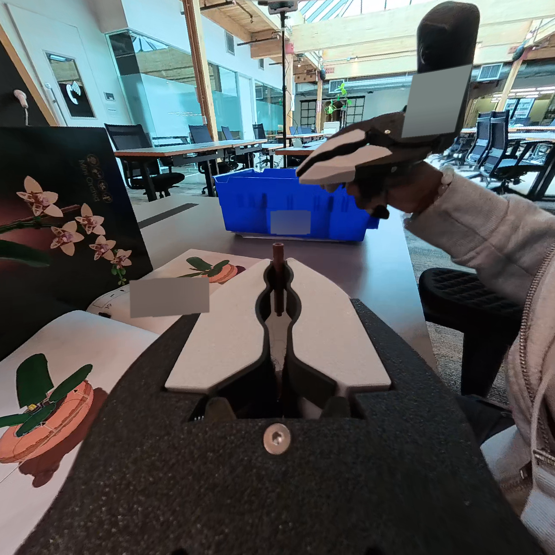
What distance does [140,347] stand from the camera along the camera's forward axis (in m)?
0.225

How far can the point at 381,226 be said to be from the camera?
50.8cm

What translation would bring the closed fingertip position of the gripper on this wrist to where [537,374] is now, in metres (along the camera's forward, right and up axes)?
(0.021, 0.184, -0.078)

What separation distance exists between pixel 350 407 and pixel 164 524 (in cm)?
4.4

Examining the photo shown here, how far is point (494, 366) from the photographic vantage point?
0.373 m

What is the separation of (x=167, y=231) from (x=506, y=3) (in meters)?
7.041

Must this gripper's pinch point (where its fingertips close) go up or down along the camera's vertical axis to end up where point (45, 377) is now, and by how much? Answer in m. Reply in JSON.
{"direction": "down", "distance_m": 0.095}

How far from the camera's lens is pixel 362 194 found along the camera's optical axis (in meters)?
0.262

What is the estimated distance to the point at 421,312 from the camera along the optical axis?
0.264m

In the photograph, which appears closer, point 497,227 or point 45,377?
point 45,377

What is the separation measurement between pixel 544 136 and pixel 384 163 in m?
3.788

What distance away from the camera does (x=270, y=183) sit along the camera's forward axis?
1.286 feet

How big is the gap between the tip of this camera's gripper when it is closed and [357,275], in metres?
0.224

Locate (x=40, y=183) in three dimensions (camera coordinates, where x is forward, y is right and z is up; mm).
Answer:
(222, -227, 90)

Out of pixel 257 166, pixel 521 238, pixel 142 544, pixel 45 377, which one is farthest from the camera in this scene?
pixel 257 166

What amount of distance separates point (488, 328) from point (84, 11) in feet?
20.406

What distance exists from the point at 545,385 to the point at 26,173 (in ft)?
1.486

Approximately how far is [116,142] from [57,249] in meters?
3.198

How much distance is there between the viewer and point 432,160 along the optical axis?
495.1 centimetres

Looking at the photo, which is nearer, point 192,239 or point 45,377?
point 45,377

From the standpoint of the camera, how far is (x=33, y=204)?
0.724 ft

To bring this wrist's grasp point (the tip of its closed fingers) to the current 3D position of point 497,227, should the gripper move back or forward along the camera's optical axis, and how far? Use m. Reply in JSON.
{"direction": "forward", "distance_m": 0.113}

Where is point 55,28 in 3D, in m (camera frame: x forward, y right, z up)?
(3.343, -3.181, 3.576)

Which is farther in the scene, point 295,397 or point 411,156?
point 411,156

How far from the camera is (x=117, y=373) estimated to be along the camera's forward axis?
202mm

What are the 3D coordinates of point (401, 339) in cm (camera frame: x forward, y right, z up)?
(7.7, 4.1, -2.1)

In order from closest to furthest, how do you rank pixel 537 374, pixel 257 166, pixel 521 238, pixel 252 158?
pixel 537 374 < pixel 521 238 < pixel 252 158 < pixel 257 166
